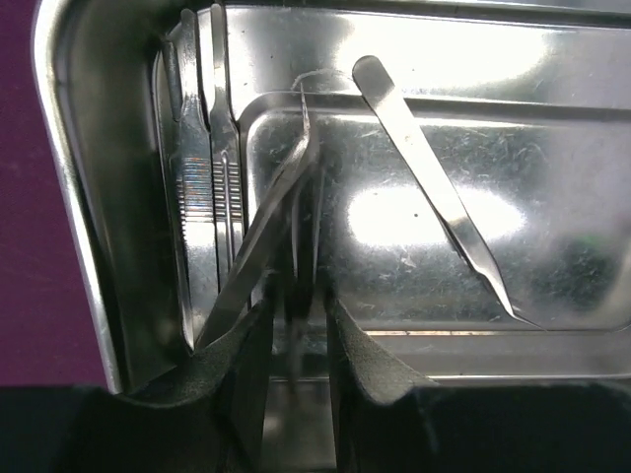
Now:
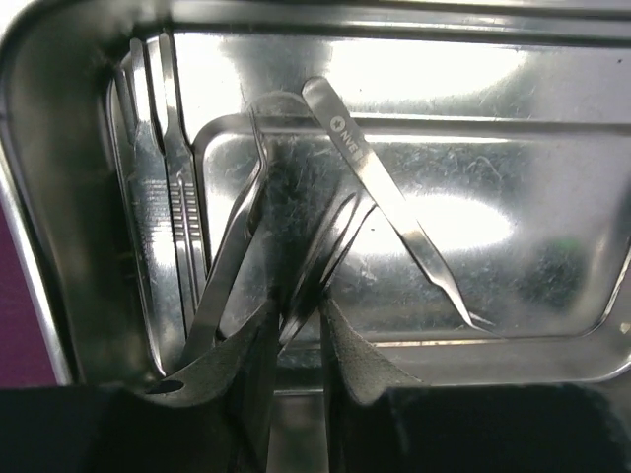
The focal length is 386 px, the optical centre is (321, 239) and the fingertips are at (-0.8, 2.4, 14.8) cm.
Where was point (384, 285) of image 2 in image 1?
[422, 272]
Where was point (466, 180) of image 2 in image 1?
[515, 167]
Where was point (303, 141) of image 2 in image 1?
[350, 122]
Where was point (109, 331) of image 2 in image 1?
[147, 312]
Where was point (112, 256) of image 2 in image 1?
[151, 235]
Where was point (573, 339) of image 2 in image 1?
[607, 334]
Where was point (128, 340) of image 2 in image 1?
[163, 322]
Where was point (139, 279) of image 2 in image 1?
[176, 260]
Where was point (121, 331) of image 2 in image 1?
[157, 312]
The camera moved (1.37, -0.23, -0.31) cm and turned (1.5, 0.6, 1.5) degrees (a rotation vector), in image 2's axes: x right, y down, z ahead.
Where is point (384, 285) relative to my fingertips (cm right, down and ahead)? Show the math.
Match in image 1: (422, 272)
Lens distortion: small
Corrected for the turn = (422, 272) rotated by (-1.5, -0.6, -1.5) degrees = (419, 279)
Disparity in x = 419 - 384 = 35 px
Pixels from centre = 419 - 321 = 98 px
Depth = (focal length × move right - pixels from centre × move ahead) / disparity = (386 × 1.37 - 98 × (-0.31)) / 35 = (528.82 - (-30.38)) / 35 = 559.2 / 35 = 16.0 cm
Right of the camera = (x - centre x) × depth / focal length = (384 - 321) × 16.0 / 386 = 2.6 cm
Down from the camera = (y - centre y) × depth / focal length = (285 - 239) × 16.0 / 386 = 1.9 cm
Offset = (right, down, depth) - fingertips = (2.6, 1.9, 16.0) - (-0.8, 2.4, 14.8) = (3.4, -0.5, 1.2) cm
Would the fingertips close on that exact spot? maybe
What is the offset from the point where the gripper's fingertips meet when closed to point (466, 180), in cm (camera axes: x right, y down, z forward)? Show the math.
Match in image 1: (515, 167)
Lens distortion: small
Corrected for the turn = (515, 167) rotated by (-1.5, -0.6, -1.5) degrees = (507, 173)
Disparity in x = 507 - 466 = 41 px
Pixels from centre = 507 - 321 = 186 px
Depth = (focal length × move right - pixels from centre × move ahead) / disparity = (386 × 1.37 - 186 × (-0.31)) / 41 = (528.82 - (-57.66)) / 41 = 586.48 / 41 = 14.3 cm
Right of the camera = (x - centre x) × depth / focal length = (466 - 321) × 14.3 / 386 = 5.4 cm
Down from the camera = (y - centre y) × depth / focal length = (180 - 239) × 14.3 / 386 = -2.2 cm
Offset = (right, down, depth) - fingertips = (5.4, -2.2, 14.3) - (-0.8, 2.4, 14.8) = (6.2, -4.6, -0.5) cm
Would the fingertips close on that exact spot? no
